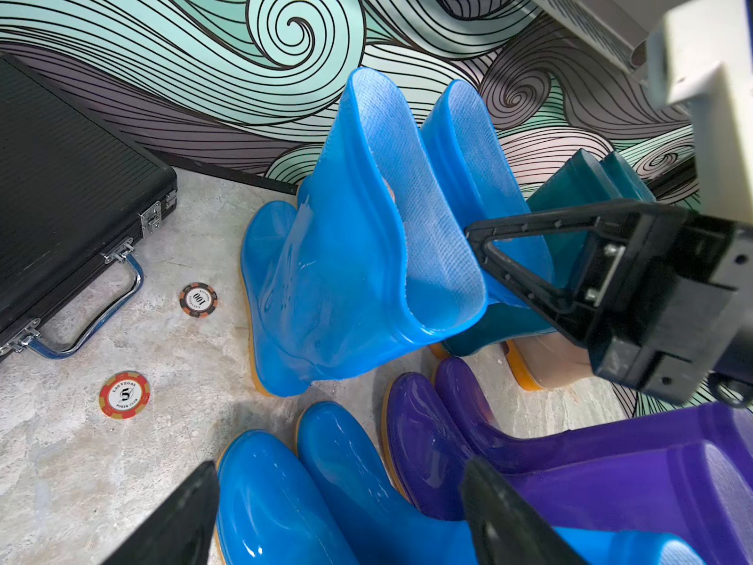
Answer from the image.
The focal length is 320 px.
[request] How far is the fingertip position from the metal handle at (26, 338)? Use mm.
[reply] 312 mm.
[request] How far is the blue boot at (362, 275) from where the fingertips are? Use mm.
[reply] 99 mm.
[request] lateral offset of the red poker chip at (124, 399) from the gripper fingers? Use mm.
[reply] 204 mm left.
[request] Is the black latched case at (26, 189) left or right of the robot hand?
[reply] Left.
[request] Moving forward 500 mm along where it's aimed, does the hand stay short of the black latched case at (26, 189)? (Y/N)
[reply] N.
[request] Robot, how far forward along the tool axis is the red poker chip at (124, 399) from your fingertips? Use mm.
[reply] 159 mm.
